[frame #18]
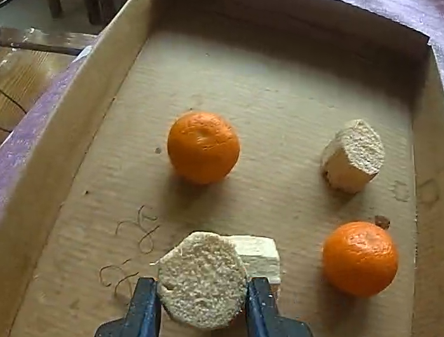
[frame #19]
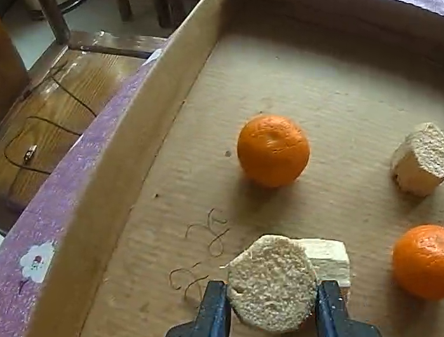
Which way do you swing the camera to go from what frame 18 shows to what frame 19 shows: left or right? Left
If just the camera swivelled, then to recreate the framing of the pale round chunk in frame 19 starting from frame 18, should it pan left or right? Left
